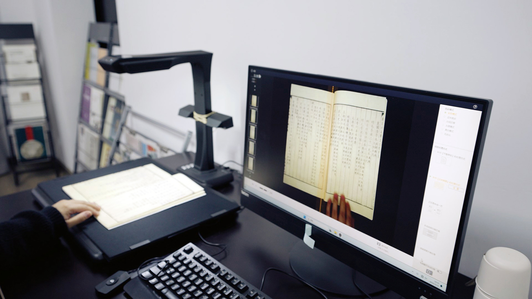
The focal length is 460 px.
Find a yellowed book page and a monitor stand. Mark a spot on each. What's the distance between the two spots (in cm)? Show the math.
Yellowed book page: at (135, 194), depth ≈ 94.6 cm
Monitor stand: at (329, 272), depth ≈ 76.8 cm
Gap in the image plane ≈ 39.0 cm
Depth gap = 94.6 − 76.8 = 17.8 cm
Distance = √(gap in the image plane² + depth gap²) = √(39.0² + 17.8²) = 42.9 cm
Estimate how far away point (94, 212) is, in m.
0.86
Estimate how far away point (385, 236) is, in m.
0.66
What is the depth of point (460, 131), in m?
0.57
